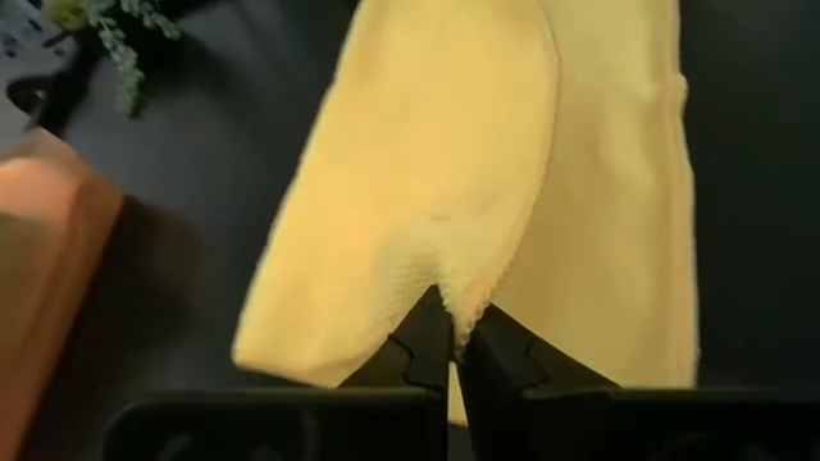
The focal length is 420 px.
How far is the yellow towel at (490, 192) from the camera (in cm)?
20.2
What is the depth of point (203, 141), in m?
0.329
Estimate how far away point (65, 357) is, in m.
0.265
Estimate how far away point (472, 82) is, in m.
0.219
